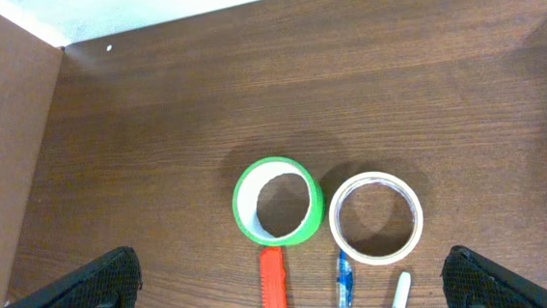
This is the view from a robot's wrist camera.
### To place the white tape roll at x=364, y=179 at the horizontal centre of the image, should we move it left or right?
Left

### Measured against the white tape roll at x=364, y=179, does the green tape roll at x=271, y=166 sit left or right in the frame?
Left

